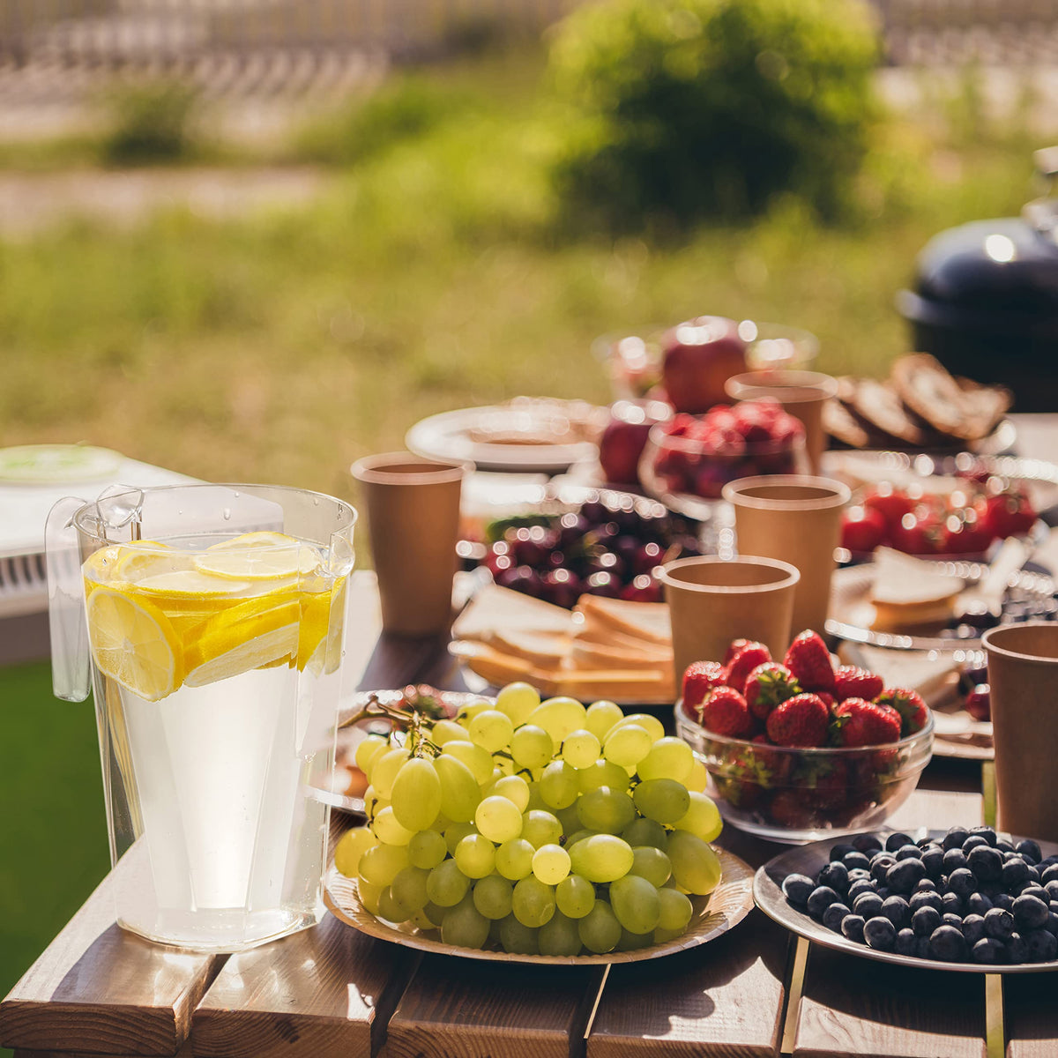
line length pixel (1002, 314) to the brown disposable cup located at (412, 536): 3.4 feet
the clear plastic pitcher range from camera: 3.3 feet
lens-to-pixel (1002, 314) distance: 7.5 feet
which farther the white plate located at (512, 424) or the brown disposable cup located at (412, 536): The white plate
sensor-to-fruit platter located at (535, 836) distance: 3.4 feet
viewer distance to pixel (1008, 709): 3.7 feet
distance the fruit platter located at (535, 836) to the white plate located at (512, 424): 3.7 feet
